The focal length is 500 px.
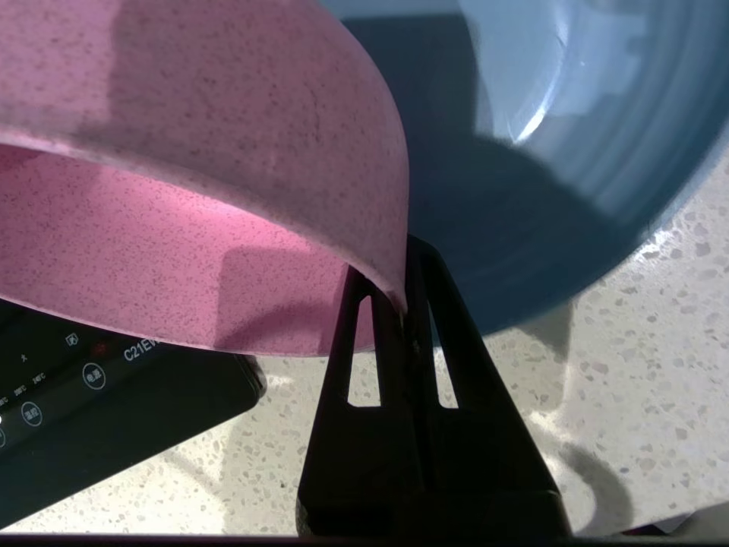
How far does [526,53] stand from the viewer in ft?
0.506

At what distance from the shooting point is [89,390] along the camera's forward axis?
0.220 meters

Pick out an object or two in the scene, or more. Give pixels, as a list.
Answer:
- pink bowl (129, 190)
- blue plate (593, 128)
- counter (699, 342)

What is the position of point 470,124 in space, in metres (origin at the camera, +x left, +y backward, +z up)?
(-0.034, -0.162, 0.049)

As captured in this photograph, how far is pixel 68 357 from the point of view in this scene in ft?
0.723

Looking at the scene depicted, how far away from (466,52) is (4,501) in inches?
12.36

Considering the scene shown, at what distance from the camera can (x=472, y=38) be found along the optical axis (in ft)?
0.522

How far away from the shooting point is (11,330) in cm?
22.8

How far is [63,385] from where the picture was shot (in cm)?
22.5

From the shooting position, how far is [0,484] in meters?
0.255

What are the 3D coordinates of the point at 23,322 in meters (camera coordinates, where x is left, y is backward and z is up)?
(0.160, -0.224, -0.023)

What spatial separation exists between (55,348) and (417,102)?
0.193 meters

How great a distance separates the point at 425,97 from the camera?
0.167 metres

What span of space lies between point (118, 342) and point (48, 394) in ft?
0.188
